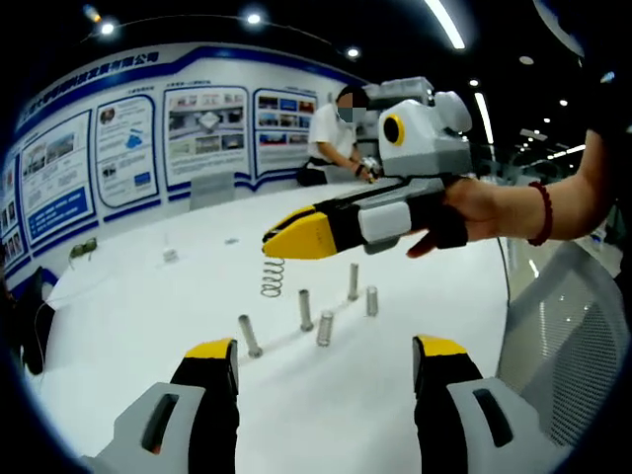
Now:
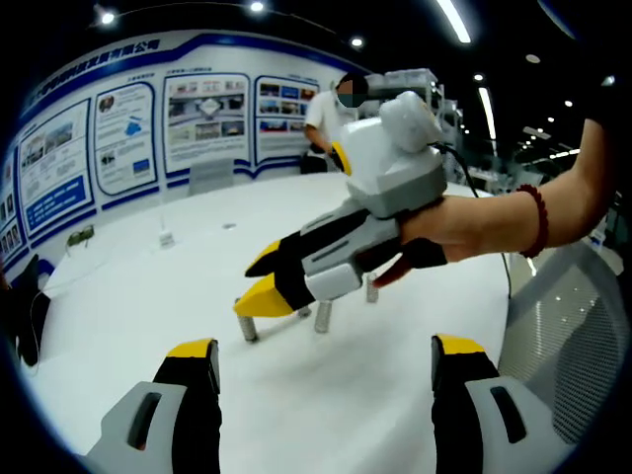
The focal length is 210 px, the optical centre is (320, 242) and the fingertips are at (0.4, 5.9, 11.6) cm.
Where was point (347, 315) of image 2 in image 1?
[348, 328]
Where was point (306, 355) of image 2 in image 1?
[309, 367]
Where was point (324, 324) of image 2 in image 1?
[326, 338]
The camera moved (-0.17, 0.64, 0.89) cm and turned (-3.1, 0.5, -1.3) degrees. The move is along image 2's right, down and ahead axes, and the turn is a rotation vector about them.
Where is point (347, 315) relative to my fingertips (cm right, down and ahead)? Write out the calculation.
Match in image 1: (348, 328)
Lens distortion: small
Corrected for the turn = (348, 328) rotated by (3.1, -0.5, 1.3) degrees = (344, 315)
Shift in x = 344 - 347 = -3 px, too small to triangulate
Depth ≈ 24.6 cm
Right of the camera ≈ 3.2 cm
Down from the camera ≈ 9.1 cm
Offset = (right, down, depth) - fingertips = (3.2, 9.1, 24.6) - (0.4, 5.9, 11.6) = (2.8, 3.2, 13.0) cm
If I closed now, would that point be between the fingertips? no
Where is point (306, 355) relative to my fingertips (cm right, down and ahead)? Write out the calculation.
Match in image 1: (309, 367)
Lens distortion: too large to triangulate
Depth ≈ 19.3 cm
Right of the camera ≈ -1.5 cm
Down from the camera ≈ 11.6 cm
Offset = (right, down, depth) - fingertips = (-1.5, 11.6, 19.3) - (0.4, 5.9, 11.6) = (-1.9, 5.7, 7.7) cm
If I closed now, would that point be between the fingertips? no
